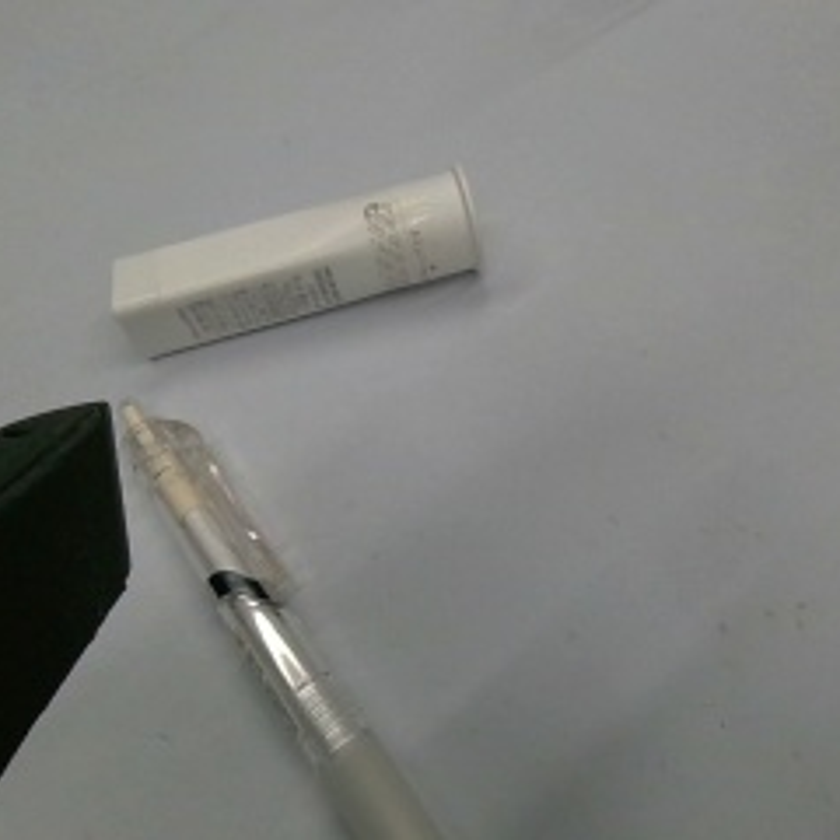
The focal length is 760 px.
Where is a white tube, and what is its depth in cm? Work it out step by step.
Position in the image: (299, 264)
Endpoints: (117, 314), (472, 217)
Size in pixels = √((472 - 117)² + (314 - 217)²) = 368 px
Real size ≈ 8.7 cm
Distance = focal length · real size / size in pixels = 760 · 8.7 / 368 = 18.0 cm
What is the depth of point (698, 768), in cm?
13.2
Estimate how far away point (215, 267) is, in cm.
18.0
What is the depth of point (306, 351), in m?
0.19
